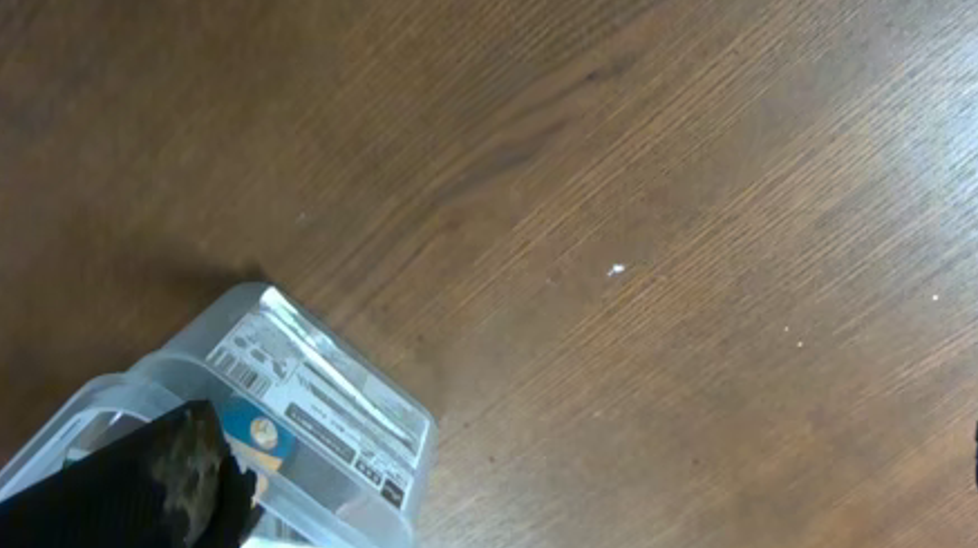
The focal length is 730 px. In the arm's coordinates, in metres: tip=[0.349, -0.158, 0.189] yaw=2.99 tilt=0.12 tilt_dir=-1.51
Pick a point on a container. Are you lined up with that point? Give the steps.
Container: at (330, 432)
Where the gripper would land: (591, 112)
Gap right in the picture ≈ -0.095 m
Gap up in the picture ≈ -0.112 m
Picture right, in the arm's axes = (cos(yaw), sin(yaw)) = (cos(2.99), sin(2.99)) = (-0.989, 0.151)
Picture up, in the arm's axes = (-sin(yaw), cos(yaw)) = (-0.151, -0.989)
Move = gap right × picture right + gap up × picture up = -0.095 × (-0.989, 0.151) + (-0.112) × (-0.151, -0.989) = (0.111, 0.096) m
Target = tip + move = (0.349, -0.158) + (0.111, 0.096) = (0.460, -0.062) m
Distance to move = √(0.111² + 0.096²) = 0.147 m
Lined up (within 0.02 m)? 0.147 ≥ 0.02, so no
